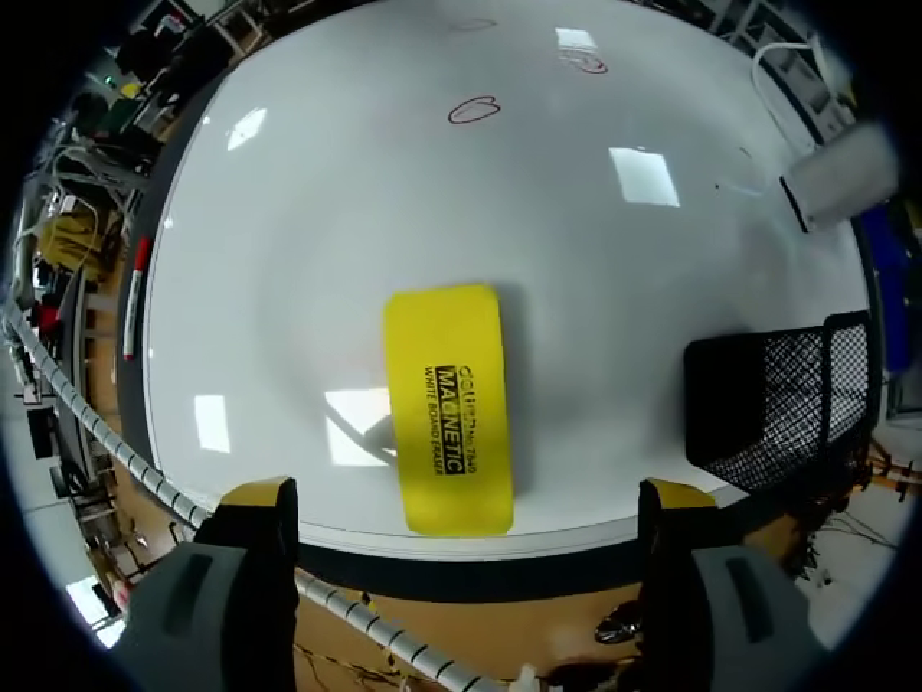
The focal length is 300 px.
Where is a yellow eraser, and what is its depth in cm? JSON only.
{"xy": [442, 335], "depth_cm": 12.3}
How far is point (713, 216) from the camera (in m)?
0.137
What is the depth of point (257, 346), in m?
0.160
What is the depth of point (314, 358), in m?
0.156
